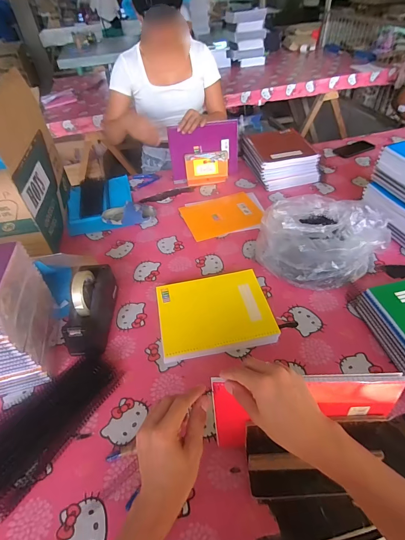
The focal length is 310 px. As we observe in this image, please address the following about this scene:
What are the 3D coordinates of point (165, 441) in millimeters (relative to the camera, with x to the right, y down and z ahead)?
(-41, 194, 347)

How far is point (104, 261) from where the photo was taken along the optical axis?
36.11 inches

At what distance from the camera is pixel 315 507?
47.6cm

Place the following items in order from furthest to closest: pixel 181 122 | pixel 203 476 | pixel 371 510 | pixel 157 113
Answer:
pixel 157 113, pixel 181 122, pixel 203 476, pixel 371 510

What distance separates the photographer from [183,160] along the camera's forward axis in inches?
46.39

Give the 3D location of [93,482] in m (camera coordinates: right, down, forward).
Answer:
(-0.184, 0.359, 0.518)

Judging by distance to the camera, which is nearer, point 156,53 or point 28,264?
point 28,264

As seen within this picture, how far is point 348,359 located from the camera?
2.124 feet

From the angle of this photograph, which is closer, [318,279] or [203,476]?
[203,476]

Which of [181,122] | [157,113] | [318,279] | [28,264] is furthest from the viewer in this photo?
[157,113]

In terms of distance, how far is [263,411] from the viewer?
0.353 meters

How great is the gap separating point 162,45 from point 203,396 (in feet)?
3.978

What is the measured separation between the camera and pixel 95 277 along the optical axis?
29.82 inches

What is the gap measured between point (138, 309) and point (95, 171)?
2.031 metres

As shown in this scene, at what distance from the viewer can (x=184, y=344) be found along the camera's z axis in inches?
26.72

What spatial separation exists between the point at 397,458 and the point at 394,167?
0.683 m

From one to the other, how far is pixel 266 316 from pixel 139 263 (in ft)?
1.341

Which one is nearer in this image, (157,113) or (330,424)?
(330,424)

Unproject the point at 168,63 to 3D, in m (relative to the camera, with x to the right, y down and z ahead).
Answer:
(-0.128, -0.769, 1.147)

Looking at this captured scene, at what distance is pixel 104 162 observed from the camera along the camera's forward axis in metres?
2.498

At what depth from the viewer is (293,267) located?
77.9cm

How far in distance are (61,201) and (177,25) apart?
0.739 metres

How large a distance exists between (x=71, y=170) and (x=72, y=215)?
132.7cm
